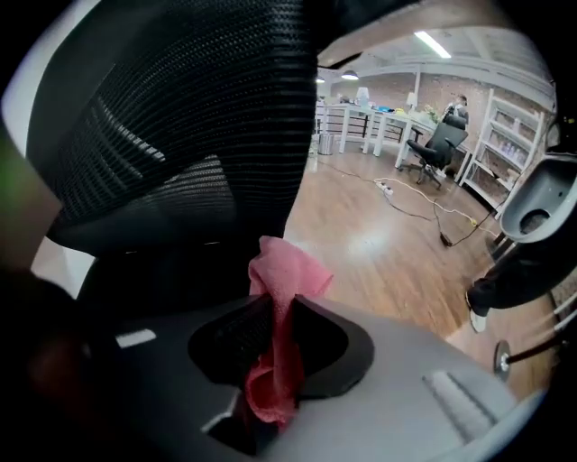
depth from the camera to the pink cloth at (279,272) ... 4.4 inches
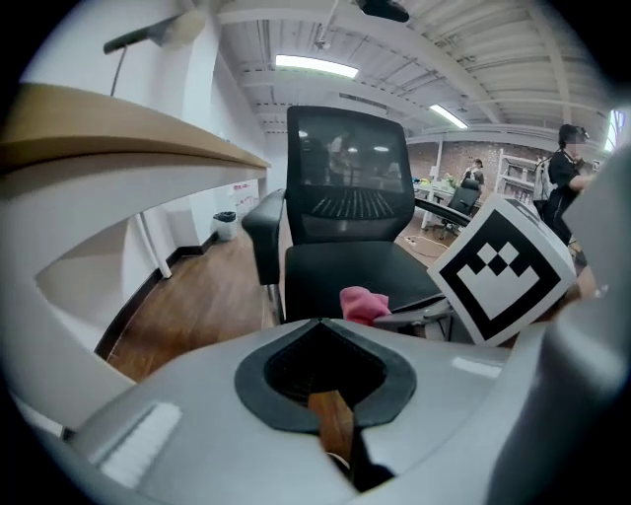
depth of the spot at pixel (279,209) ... 8.3 inches
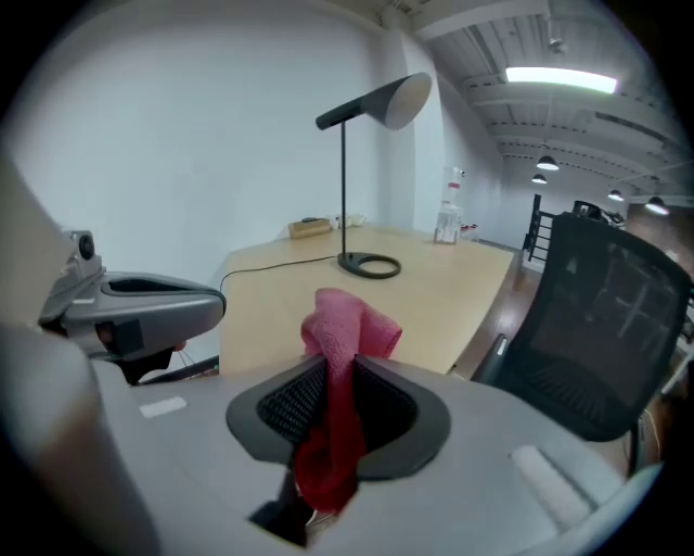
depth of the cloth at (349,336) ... 4.3 inches
